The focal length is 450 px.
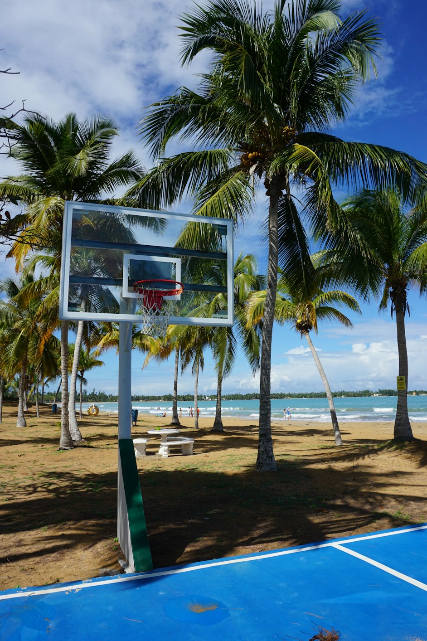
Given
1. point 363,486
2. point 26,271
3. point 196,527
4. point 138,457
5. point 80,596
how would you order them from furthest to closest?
point 26,271 > point 138,457 > point 363,486 > point 196,527 > point 80,596

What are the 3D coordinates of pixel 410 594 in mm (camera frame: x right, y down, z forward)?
(1905, 2650, 4315)

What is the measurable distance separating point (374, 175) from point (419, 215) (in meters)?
3.20

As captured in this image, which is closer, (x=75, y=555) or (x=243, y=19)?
(x=75, y=555)

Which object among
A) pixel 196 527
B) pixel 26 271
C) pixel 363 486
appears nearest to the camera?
pixel 196 527

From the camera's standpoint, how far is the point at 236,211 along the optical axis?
10.6m

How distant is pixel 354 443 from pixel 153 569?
13.0 meters

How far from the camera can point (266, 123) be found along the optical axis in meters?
10.3

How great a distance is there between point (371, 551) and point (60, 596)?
361cm

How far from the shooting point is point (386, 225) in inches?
494

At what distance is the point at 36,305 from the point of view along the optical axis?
73.3ft

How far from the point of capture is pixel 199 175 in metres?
11.0

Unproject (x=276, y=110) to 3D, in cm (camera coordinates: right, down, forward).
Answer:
(137, -456, 974)

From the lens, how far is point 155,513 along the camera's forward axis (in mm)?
7102

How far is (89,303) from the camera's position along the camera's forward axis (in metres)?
6.29

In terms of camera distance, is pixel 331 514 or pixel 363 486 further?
pixel 363 486

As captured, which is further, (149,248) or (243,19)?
(243,19)

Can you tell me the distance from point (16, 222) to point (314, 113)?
8.43 metres

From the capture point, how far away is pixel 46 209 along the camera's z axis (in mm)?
12378

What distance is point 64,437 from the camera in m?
14.8

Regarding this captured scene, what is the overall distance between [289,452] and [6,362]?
14.6 metres

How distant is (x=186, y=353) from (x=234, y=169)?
15.2 metres

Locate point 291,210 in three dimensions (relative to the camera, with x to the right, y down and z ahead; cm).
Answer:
(201, -283, 1151)
